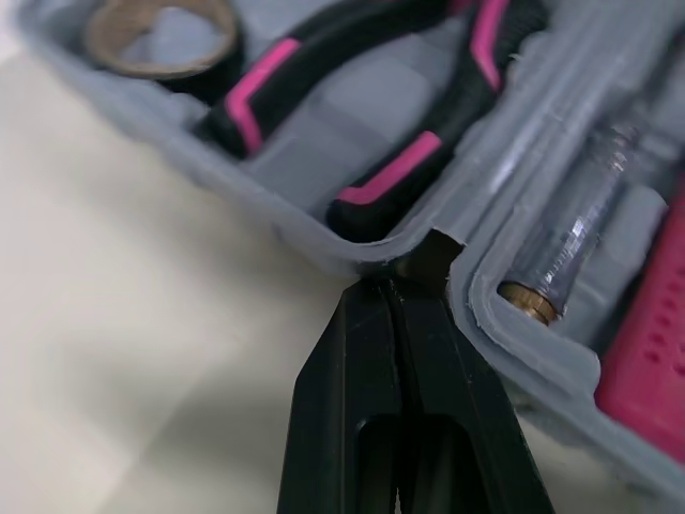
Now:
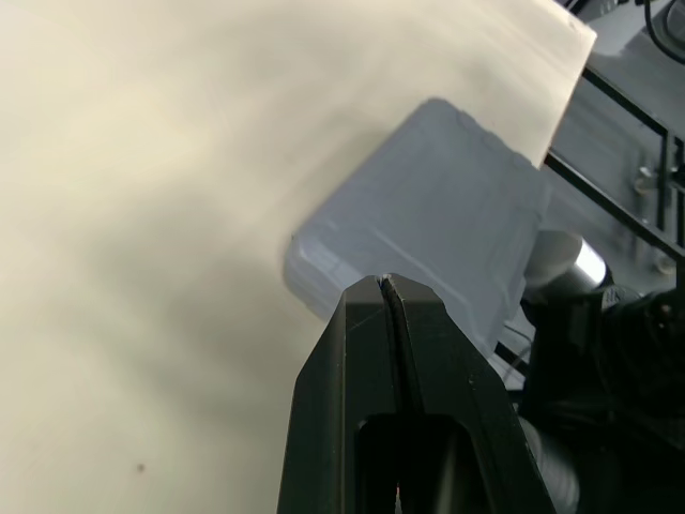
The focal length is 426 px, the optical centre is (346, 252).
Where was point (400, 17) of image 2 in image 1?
out of view
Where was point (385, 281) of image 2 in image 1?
on the gripper
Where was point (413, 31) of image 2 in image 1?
out of view
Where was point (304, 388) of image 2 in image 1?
on the gripper
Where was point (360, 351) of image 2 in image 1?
on the gripper
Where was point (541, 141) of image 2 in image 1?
out of view
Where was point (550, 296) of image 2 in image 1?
out of view
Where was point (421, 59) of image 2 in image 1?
out of view
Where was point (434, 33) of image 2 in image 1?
out of view
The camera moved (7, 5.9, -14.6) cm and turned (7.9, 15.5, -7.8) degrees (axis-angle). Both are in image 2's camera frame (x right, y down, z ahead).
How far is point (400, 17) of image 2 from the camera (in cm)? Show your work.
Match in image 1: out of view, so can't triangulate
Depth by eye ≈ 44.0 cm
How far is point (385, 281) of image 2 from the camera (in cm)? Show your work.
Match in image 1: it moves with the camera, so can't triangulate
Depth by eye ≈ 8.9 cm
